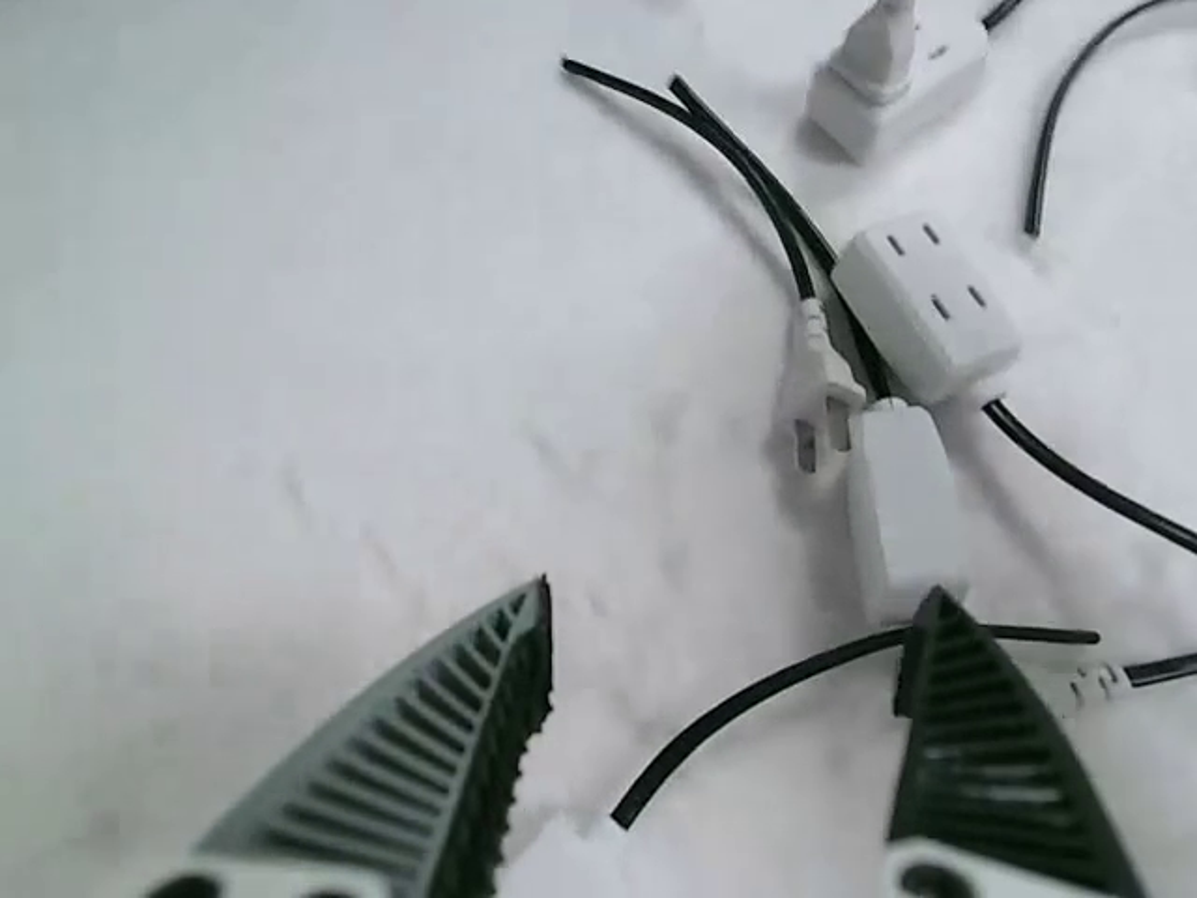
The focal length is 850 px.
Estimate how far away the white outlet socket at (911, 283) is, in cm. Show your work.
Real size ≈ 4.5 cm
Edges: (874, 227), (976, 382)
Size in pixels = √((976 - 874)² + (382 - 227)²) = 186 px
Distance from the camera = focal length × real size / size in pixels = 850 × 4.5 / 186 = 20.6 cm
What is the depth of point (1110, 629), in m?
0.196
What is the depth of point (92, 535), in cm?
22.7
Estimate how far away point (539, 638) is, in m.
0.117
